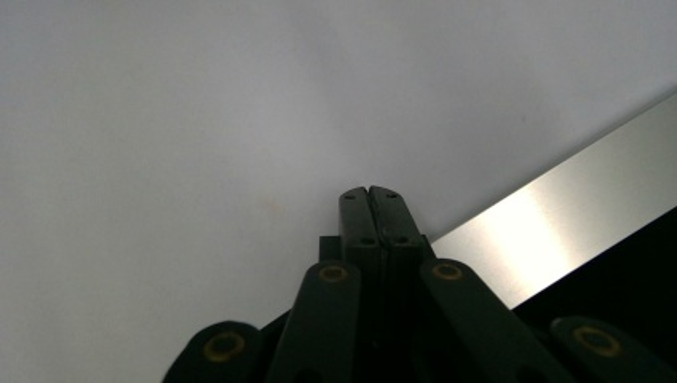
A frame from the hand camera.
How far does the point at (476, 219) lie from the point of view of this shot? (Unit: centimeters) Approx. 11.1 centimeters.
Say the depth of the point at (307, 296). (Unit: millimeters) Approx. 63 millimeters.
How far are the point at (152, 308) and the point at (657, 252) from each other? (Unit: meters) Approx. 0.158 meters.
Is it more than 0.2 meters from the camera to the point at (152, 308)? No.
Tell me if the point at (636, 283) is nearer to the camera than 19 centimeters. Yes.
